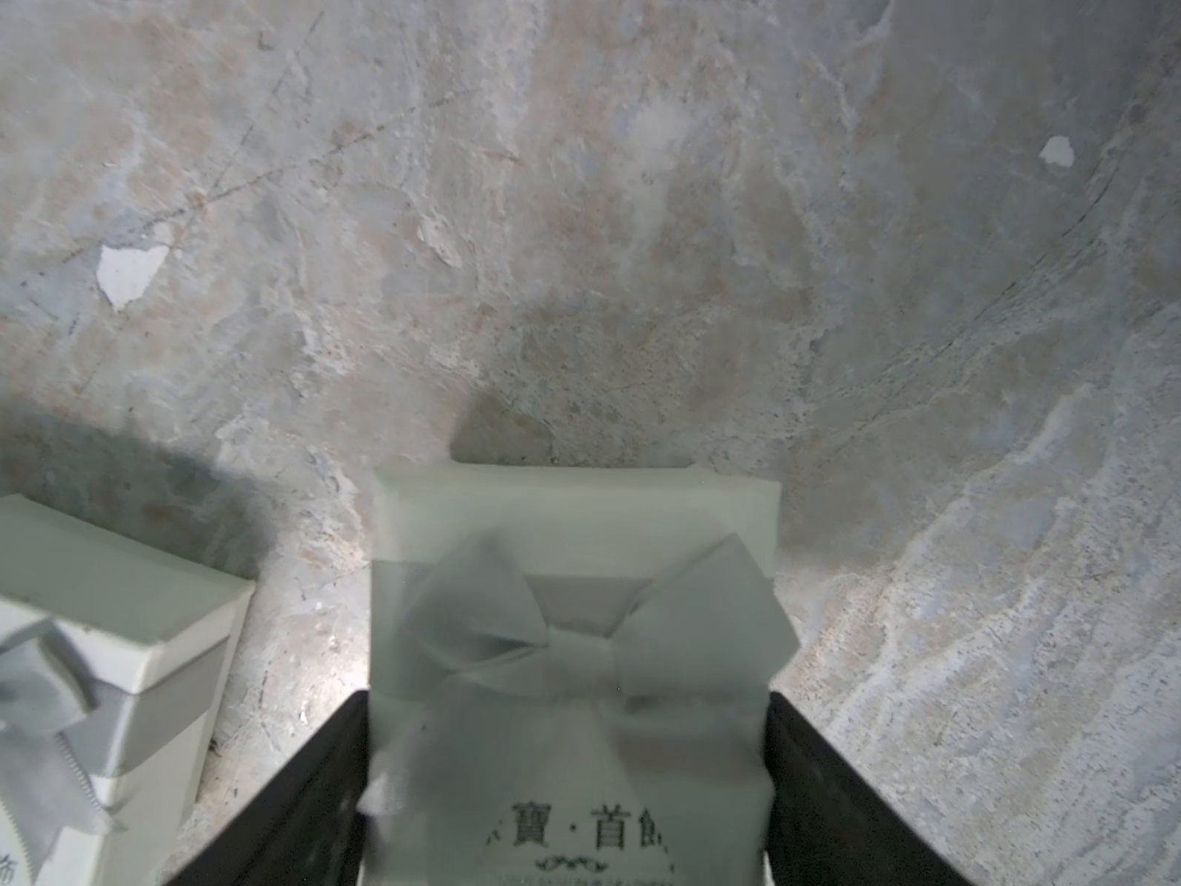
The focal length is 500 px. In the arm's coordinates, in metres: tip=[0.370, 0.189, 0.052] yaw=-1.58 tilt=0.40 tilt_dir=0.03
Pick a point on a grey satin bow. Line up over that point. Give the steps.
Grey satin bow: pixel (15, 703)
Going straight down, the gripper lands at: (562, 615)
Error right in the picture: about -0.114 m
Error up in the picture: about -0.002 m
Picture right, in the arm's axes = (cos(yaw), sin(yaw)) = (cos(-1.58), sin(-1.58)) = (-0.009, -1.000)
Picture up, in the arm's axes = (-sin(yaw), cos(yaw)) = (1.000, -0.009)
Move = error right * picture right + error up * picture up = -0.114 * (-0.009, -1.000) + (-0.002) * (1.000, -0.009) = (-0.001, 0.114) m
Target = tip + move = (0.370, 0.189) + (-0.001, 0.114) = (0.369, 0.303) m
Distance to move = sqrt((-0.001)^2 + 0.114^2) = 0.114 m
Already lined up (within 0.02 m)? 0.114 >= 0.02, so no
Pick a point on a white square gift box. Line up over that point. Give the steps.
White square gift box: pixel (35, 644)
Going straight down, the gripper lands at: (562, 615)
Error right in the picture: about -0.108 m
Error up in the picture: about 0.010 m (as if seen from straight overhead; perspective puts the point's pixel below the landing spot)
Picture right, in the arm's axes = (cos(yaw), sin(yaw)) = (cos(-1.58), sin(-1.58)) = (-0.009, -1.000)
Picture up, in the arm's axes = (-sin(yaw), cos(yaw)) = (1.000, -0.009)
Move = error right * picture right + error up * picture up = -0.108 * (-0.009, -1.000) + 0.010 * (1.000, -0.009) = (0.011, 0.108) m
Target = tip + move = (0.370, 0.189) + (0.011, 0.108) = (0.381, 0.297) m
Distance to move = sqrt(0.011^2 + 0.108^2) = 0.109 m
Already lined up (within 0.02 m)? 0.109 >= 0.02, so no
